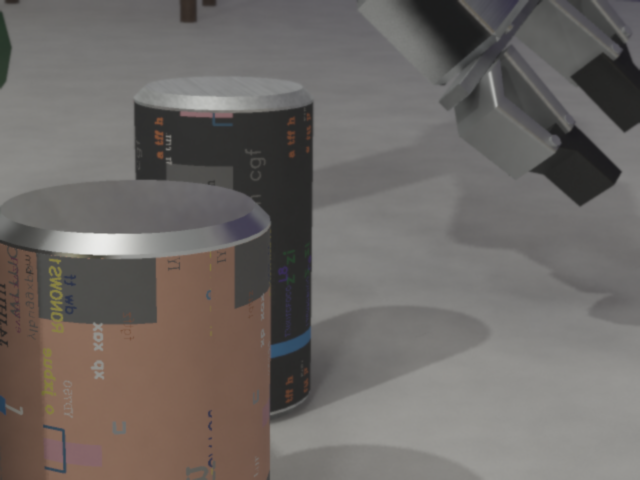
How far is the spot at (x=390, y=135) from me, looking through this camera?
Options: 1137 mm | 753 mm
1137 mm
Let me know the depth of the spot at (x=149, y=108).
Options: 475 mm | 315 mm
475 mm
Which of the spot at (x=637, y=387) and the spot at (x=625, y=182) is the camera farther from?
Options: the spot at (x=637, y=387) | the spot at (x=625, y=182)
the spot at (x=625, y=182)
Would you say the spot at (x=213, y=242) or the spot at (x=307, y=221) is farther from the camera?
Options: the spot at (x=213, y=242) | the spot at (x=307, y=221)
the spot at (x=307, y=221)
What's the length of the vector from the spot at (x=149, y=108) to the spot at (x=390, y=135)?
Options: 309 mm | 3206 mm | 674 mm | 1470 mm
674 mm
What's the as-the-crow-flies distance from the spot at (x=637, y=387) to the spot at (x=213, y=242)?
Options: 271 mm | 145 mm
271 mm
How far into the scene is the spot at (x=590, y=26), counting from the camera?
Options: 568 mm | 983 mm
568 mm
